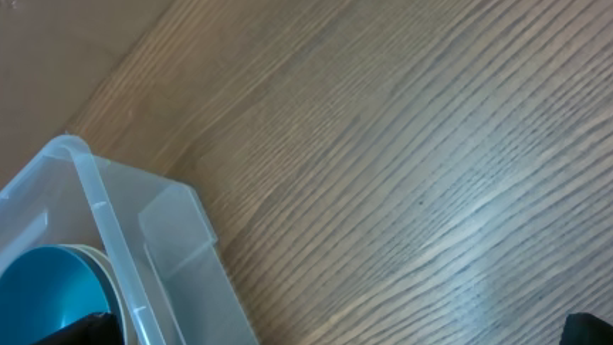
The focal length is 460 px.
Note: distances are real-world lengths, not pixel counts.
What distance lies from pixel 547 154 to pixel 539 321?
0.381 feet

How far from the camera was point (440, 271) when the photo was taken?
340mm

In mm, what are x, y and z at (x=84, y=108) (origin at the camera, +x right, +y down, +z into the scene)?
(-262, -76, 559)

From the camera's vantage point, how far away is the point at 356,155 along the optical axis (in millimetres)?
385

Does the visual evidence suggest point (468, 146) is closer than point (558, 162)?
No

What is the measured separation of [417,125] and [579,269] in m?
0.154

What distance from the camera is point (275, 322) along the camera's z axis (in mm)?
399

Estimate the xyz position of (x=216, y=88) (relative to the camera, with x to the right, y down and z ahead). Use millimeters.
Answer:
(-89, -84, 467)

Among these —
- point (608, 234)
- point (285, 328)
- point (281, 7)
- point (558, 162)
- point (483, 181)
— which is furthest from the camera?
point (281, 7)

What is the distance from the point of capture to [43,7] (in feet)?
1.470

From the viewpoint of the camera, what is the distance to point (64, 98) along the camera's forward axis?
0.542 meters

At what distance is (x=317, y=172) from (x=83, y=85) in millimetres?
315

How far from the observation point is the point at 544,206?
1.024 ft

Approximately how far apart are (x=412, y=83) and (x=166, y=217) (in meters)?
0.261

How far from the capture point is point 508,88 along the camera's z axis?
334 mm

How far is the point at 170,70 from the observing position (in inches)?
19.67

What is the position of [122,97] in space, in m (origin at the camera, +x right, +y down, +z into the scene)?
(-0.206, -0.085, 0.530)

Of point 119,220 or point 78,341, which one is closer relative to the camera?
point 78,341

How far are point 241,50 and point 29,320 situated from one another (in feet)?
1.077

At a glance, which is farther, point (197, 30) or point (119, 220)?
point (197, 30)

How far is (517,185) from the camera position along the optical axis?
0.323 meters

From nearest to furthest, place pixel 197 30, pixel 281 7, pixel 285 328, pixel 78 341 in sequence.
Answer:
pixel 78 341 < pixel 285 328 < pixel 281 7 < pixel 197 30

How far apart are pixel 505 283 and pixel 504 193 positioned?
6.4 centimetres
